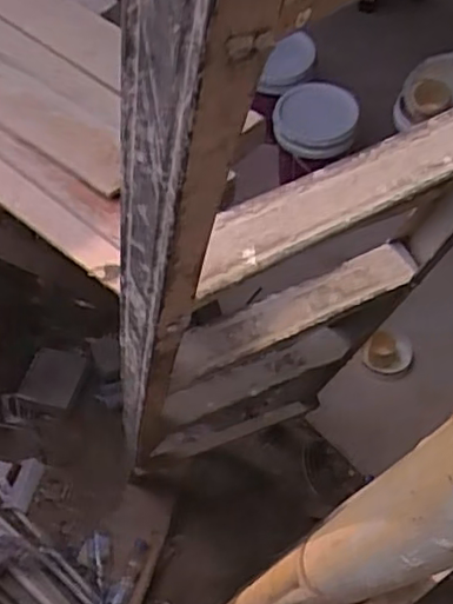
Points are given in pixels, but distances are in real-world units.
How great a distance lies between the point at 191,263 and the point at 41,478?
5.449ft

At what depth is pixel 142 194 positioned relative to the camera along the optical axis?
0.542 meters

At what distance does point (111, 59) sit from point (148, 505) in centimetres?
128.4

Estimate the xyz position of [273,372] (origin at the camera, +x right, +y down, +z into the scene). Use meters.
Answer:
(0.091, 0.137, 1.432)

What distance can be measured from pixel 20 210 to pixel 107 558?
4.098 feet

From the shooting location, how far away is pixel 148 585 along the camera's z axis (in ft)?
6.203

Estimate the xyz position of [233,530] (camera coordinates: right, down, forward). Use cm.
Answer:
(1.9, 61.6, 196.1)

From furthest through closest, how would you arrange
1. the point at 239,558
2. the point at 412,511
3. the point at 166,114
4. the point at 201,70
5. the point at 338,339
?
the point at 239,558, the point at 338,339, the point at 412,511, the point at 166,114, the point at 201,70

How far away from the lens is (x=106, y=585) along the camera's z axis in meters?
1.886

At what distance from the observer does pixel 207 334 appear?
3.535 feet

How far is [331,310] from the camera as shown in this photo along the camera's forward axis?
3.649ft

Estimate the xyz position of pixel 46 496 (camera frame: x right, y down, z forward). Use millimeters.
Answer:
(-506, 545, 2062)

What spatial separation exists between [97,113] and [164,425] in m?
0.569

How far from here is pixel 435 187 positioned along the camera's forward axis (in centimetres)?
77.5

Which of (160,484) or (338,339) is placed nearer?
(338,339)

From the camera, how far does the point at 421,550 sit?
488 millimetres

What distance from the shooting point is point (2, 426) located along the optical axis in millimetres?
2123

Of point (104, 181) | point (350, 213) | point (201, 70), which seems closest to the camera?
point (201, 70)

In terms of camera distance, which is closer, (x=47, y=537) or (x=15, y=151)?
(x=15, y=151)

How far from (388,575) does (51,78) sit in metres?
0.827

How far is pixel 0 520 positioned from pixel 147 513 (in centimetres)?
40.3

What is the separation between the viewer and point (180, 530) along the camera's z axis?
1.958 metres
